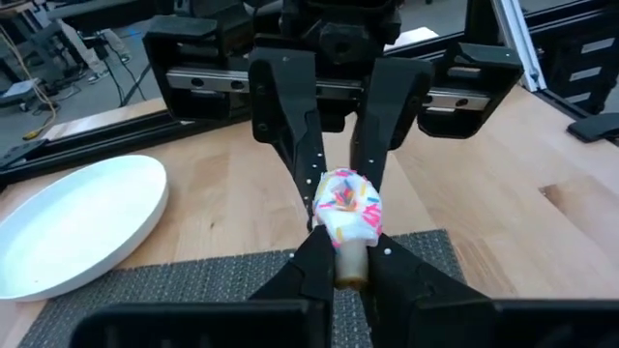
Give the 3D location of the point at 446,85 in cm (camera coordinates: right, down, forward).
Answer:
(7.2, -4.9, 16.8)

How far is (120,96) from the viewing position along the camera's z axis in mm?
3046

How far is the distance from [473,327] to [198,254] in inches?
11.16

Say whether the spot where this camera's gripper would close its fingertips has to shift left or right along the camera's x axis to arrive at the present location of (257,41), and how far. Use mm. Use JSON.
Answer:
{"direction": "left", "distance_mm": 37}

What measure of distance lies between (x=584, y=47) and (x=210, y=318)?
61.9 centimetres

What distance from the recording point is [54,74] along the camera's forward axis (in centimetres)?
377.6

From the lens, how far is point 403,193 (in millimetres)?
293

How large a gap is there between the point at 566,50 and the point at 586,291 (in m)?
0.412

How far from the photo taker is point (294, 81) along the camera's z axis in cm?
13.7

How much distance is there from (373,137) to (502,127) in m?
0.271

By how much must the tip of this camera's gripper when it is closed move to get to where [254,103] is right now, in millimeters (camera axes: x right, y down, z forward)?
(-39, -56, 47)

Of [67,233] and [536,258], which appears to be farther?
[67,233]

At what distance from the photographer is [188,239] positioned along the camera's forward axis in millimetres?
305

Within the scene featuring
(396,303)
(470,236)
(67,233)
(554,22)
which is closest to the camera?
(396,303)

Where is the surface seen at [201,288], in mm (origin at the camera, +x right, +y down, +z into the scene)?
(-92, 93, 260)

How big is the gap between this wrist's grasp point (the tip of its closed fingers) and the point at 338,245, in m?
0.015

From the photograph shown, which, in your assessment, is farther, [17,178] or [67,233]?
[17,178]

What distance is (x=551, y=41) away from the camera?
44.8cm

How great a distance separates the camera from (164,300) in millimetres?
259

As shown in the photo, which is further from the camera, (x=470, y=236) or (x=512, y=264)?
(x=470, y=236)

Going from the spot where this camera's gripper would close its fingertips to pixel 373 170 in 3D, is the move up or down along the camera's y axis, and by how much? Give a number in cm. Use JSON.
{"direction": "up", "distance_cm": 2.2}

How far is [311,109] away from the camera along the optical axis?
0.136 metres

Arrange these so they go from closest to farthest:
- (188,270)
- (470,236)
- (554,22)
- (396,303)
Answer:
1. (396,303)
2. (470,236)
3. (188,270)
4. (554,22)

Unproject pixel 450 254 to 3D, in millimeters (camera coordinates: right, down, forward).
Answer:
(105, 59, 237)

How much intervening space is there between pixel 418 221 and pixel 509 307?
9.58 inches

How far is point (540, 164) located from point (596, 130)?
6.7cm

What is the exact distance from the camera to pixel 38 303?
0.931 ft
